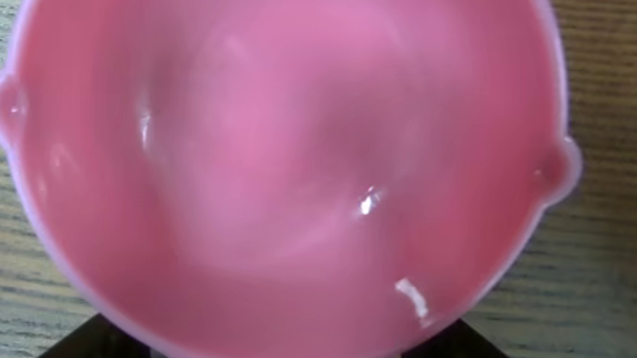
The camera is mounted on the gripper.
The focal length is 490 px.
Q: Is the pink scoop at pixel (273, 101) less than 1 inch away from the gripper tips or not?
A: no
